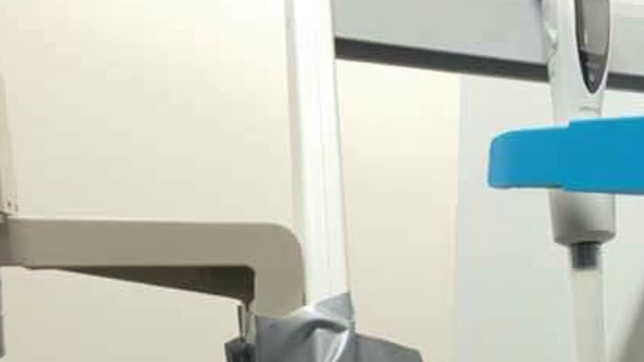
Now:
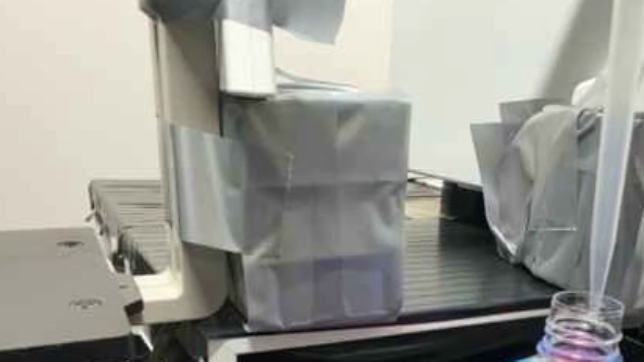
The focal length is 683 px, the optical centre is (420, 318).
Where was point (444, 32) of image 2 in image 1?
[503, 322]
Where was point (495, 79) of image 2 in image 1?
out of view
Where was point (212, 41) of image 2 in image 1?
out of view
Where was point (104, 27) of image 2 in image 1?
[188, 306]
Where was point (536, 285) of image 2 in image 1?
out of view
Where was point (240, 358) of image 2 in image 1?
out of view
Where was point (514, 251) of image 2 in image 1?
out of view
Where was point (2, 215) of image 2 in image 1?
out of view
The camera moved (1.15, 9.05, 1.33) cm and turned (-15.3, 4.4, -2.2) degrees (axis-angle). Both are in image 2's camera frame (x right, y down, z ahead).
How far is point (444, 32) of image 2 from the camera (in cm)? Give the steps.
In image 1: (503, 322)
Lens distortion: small
Corrected for the turn = (503, 322) rotated by (15.3, -4.4, 2.2) degrees = (455, 138)
Shift in y = 138 - 32 = 106 px
Pixels from centre = 138 - 318 = -180 px
Depth = (focal length * move down - pixels from centre * move ahead) / shift = (683 * 9.05 - (-180) * 1.33) / 106 = (6181.15 - (-239.4)) / 106 = 6420.55 / 106 = 60.6 cm
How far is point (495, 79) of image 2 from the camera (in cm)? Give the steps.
In image 1: out of view, so can't triangulate
Estimated depth: about 57.1 cm
